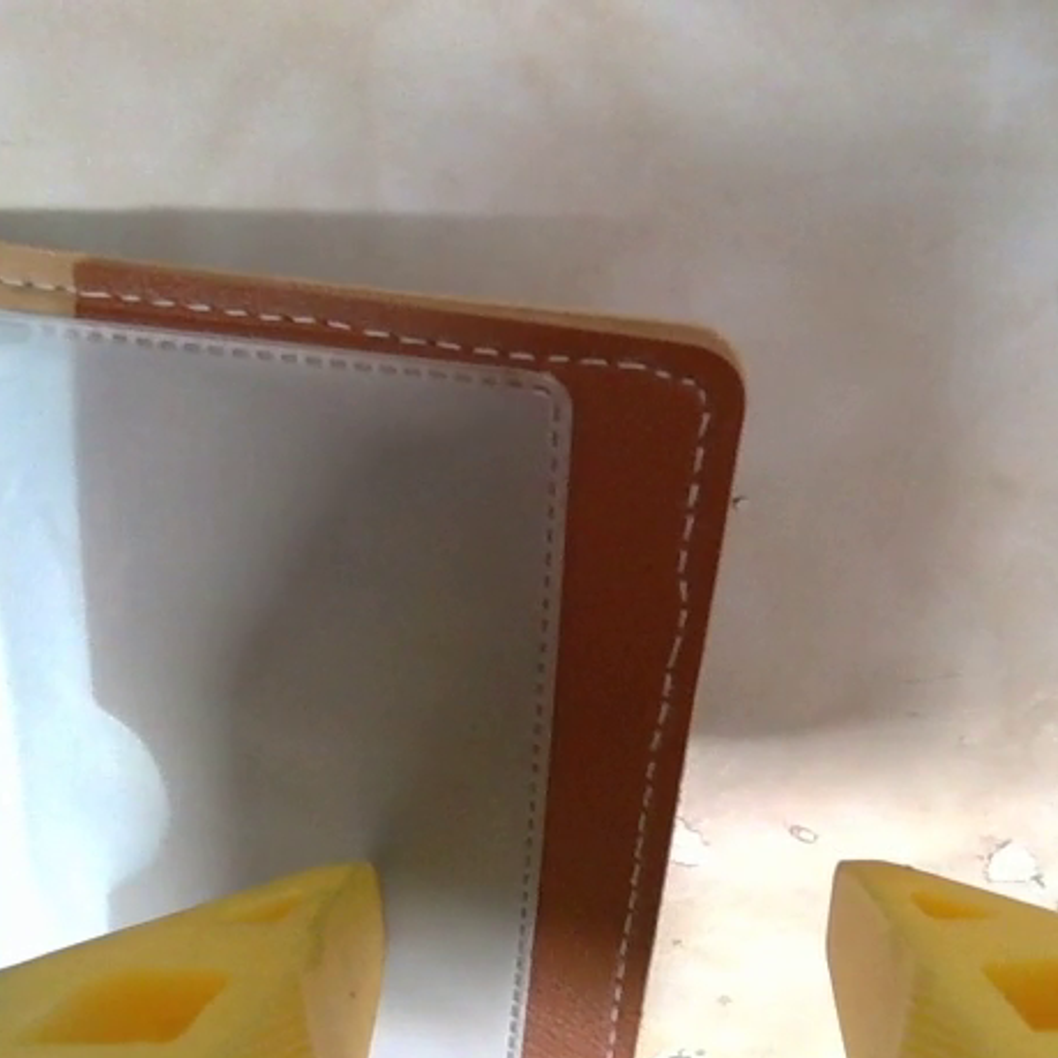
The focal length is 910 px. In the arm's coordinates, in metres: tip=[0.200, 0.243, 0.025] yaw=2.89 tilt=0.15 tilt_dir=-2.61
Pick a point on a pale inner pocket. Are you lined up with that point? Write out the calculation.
Pale inner pocket: pixel (300, 625)
Going straight down, the gripper lands at: (603, 877)
Error right in the picture ≈ -0.030 m
Error up in the picture ≈ 0.028 m
Picture right, in the arm's axes = (cos(yaw), sin(yaw)) = (cos(2.89), sin(2.89)) = (-0.969, 0.249)
Picture up, in the arm's axes = (-sin(yaw), cos(yaw)) = (-0.249, -0.969)
Move = error right × picture right + error up × picture up = -0.030 × (-0.969, 0.249) + 0.028 × (-0.249, -0.969) = (0.022, -0.035) m
Goal = tip + move = (0.200, 0.243) + (0.022, -0.035) = (0.222, 0.208) m
Distance to move = √(0.022² + (-0.035)²) = 0.041 m
Lined up (within 0.02 m)? 0.041 ≥ 0.02, so no
